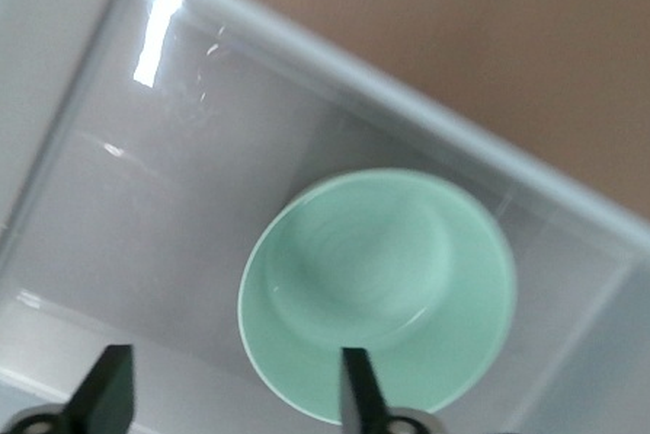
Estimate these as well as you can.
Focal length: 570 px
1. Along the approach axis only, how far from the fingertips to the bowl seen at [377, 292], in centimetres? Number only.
11.0
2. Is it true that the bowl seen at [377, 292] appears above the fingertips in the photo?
yes
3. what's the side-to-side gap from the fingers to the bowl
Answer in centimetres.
right 6.1
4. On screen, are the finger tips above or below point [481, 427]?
above
